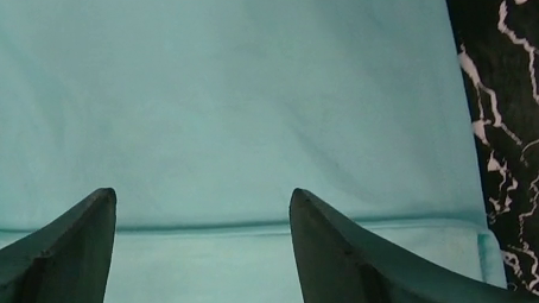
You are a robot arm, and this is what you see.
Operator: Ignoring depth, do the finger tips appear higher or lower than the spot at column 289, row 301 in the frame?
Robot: higher
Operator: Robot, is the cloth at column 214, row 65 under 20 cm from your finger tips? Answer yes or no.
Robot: yes
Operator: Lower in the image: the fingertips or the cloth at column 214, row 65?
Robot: the fingertips
